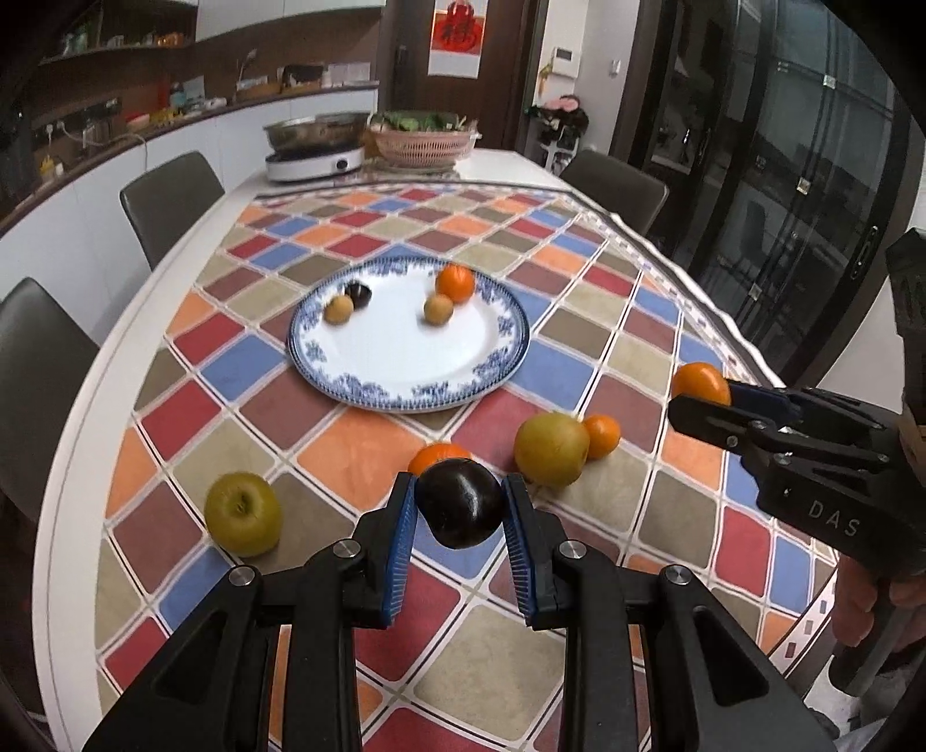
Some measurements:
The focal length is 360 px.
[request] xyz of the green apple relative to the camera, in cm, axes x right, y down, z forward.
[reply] (-11.4, 6.2, 15.6)
